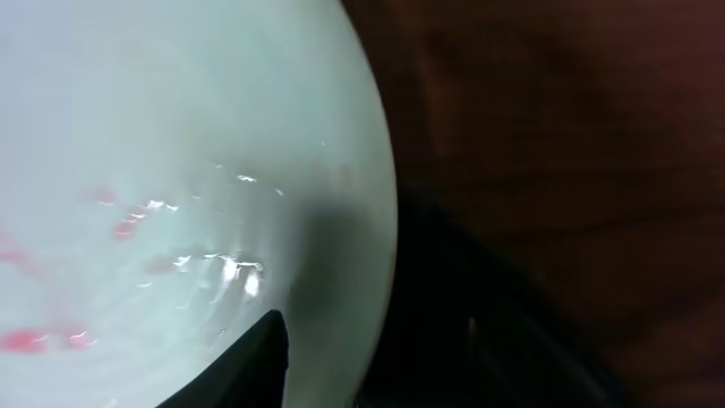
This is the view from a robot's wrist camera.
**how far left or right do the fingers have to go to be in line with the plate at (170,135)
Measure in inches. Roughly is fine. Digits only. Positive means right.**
-2

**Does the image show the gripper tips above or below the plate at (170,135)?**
below

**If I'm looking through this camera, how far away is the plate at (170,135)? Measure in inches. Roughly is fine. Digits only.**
4

